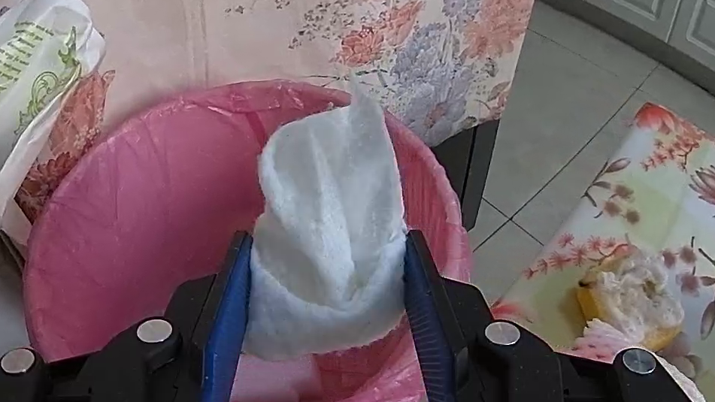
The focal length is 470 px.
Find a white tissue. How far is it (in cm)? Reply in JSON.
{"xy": [328, 251], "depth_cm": 10.5}
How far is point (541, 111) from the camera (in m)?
1.28
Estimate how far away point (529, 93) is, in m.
1.35
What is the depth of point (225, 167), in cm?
34.9
